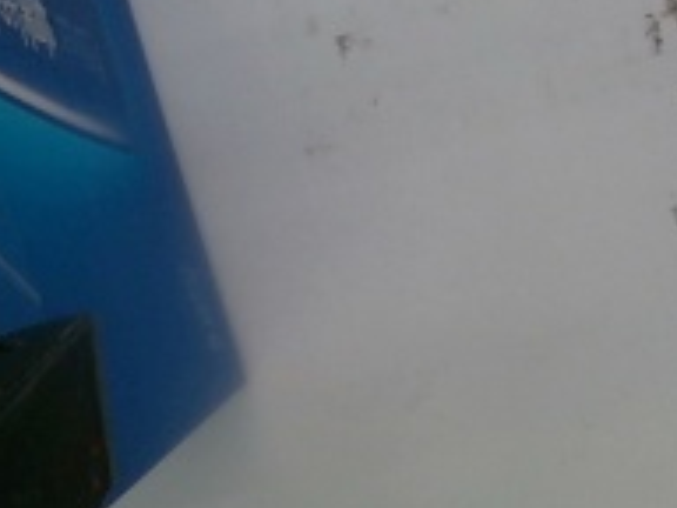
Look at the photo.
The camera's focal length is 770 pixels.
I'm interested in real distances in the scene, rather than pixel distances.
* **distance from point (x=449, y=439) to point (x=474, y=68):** 14.6 centimetres
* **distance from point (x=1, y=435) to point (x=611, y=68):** 27.0 centimetres
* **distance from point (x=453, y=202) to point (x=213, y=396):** 11.7 centimetres
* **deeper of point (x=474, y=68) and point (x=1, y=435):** point (x=474, y=68)
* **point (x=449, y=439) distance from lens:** 30.4 centimetres
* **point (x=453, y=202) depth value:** 29.9 centimetres
